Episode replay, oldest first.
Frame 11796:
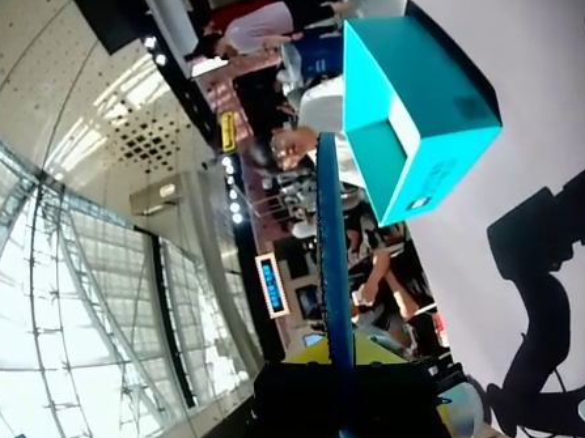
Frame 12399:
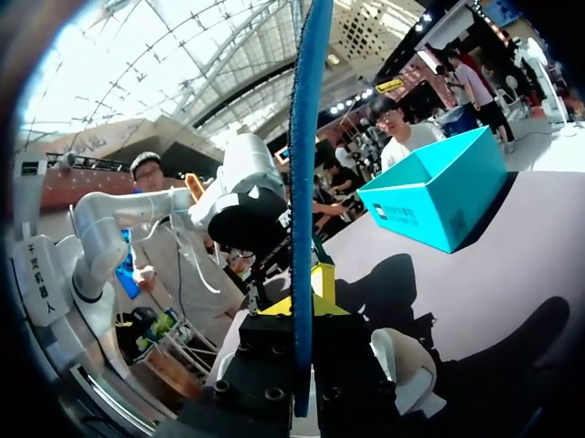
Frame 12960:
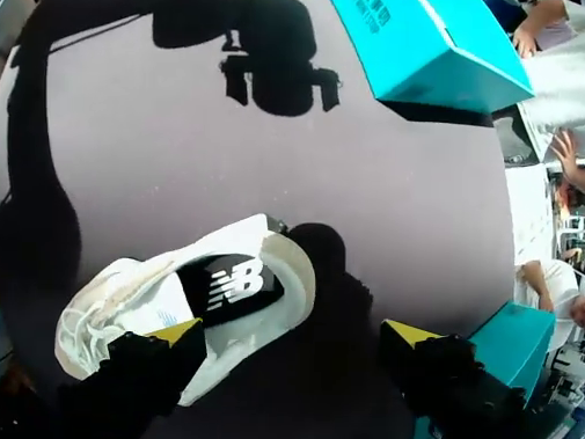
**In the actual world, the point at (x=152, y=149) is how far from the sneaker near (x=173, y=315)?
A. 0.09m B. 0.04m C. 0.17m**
C

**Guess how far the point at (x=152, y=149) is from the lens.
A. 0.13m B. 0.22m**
B

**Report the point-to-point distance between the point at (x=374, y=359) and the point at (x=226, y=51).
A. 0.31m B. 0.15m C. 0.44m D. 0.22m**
C

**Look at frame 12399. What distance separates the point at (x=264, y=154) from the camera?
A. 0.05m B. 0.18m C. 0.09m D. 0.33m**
D

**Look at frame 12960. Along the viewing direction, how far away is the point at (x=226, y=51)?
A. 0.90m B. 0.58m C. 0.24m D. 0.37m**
C

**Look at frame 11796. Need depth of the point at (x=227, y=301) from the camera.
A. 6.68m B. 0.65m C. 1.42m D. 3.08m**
A

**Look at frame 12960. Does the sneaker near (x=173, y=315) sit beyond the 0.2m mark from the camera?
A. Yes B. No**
B

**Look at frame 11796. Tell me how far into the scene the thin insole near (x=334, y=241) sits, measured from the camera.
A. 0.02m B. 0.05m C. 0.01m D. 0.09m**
D

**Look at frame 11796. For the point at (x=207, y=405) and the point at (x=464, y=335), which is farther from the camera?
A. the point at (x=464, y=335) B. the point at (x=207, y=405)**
B

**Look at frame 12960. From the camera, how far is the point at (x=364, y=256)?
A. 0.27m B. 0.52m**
A

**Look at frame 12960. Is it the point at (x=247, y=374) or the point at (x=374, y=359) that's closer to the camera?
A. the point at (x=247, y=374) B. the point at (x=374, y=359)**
A

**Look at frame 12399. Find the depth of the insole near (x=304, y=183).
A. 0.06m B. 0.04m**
A

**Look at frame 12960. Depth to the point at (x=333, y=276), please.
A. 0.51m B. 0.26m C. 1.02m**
B

